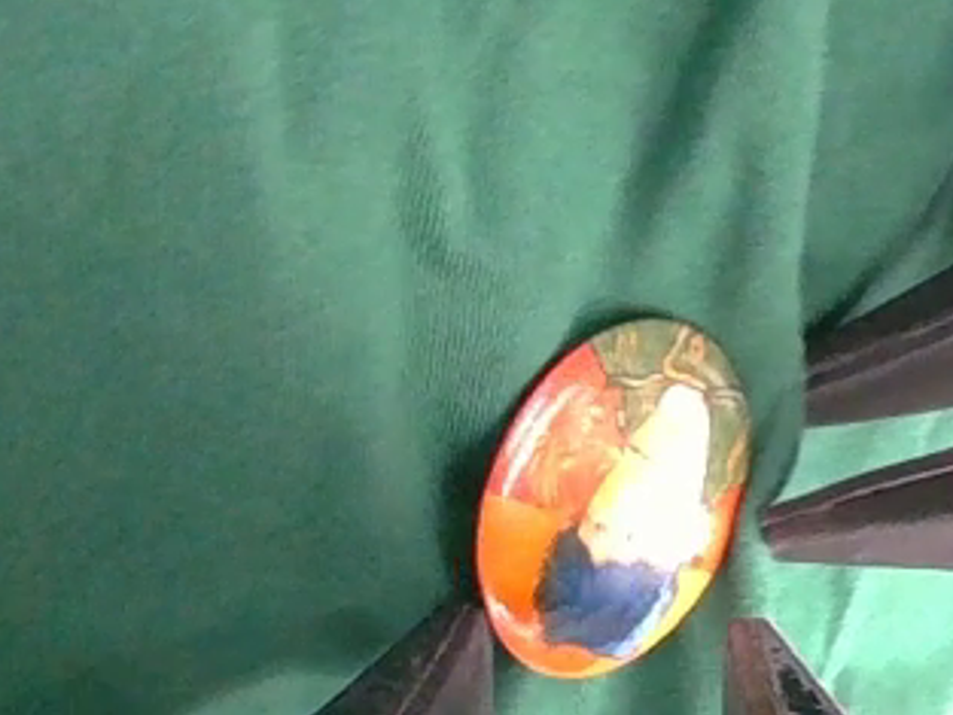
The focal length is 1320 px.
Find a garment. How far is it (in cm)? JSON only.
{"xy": [68, 77], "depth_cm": 9.1}
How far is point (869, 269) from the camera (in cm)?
17.3
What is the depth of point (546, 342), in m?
0.14
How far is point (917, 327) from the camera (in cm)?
15.4
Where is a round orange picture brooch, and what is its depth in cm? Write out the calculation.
Pixel: (613, 488)
Edges: (544, 670), (682, 325)
Size in the image = sqrt((682 - 544)**2 + (670 - 325)**2) = 372 px
Real size ~ 4.3 cm
Depth = focal length * real size / size in the image = 1320 * 4.3 / 372 = 15.3 cm
